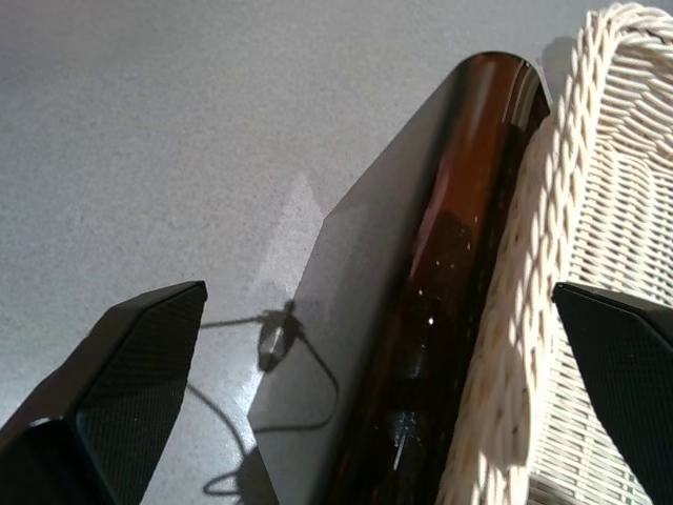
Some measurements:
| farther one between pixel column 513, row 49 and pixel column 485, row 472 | pixel column 513, row 49 |
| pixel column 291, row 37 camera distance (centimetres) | 66.1 |
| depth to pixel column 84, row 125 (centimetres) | 59.2 |
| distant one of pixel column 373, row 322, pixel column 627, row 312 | pixel column 373, row 322 |
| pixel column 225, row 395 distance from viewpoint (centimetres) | 51.0 |
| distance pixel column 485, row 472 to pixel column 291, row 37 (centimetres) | 68.9 |
